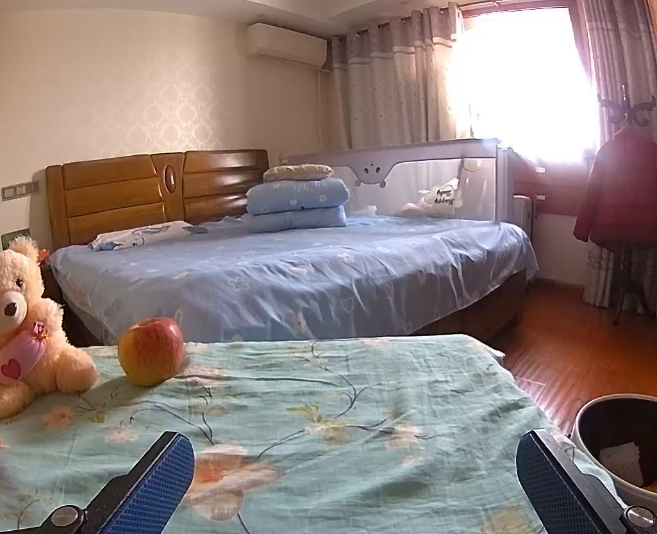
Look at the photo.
Query: What's the distance to point <115, 149> from the camera position, in feet? A rough figure will do.
Result: 8
Query: How far into the scene is point <457, 207>, counting from the camera, in feet? A rough figure will do.
Result: 7
Query: Is point <541, 18> or is the floral-covered desk located at <345, 445> the farther one from the camera?
Result: point <541, 18>
Query: How far away does point <213, 136> sit from the point where this was shot, in feet? A rough figure will do.
Result: 9
Query: What is the distance between the camera and point <319, 190>, in feet? A rough figure will do.
Result: 7
Query: Which is farther away in this picture, point <55, 148> or point <404, 9>?
Result: point <404, 9>
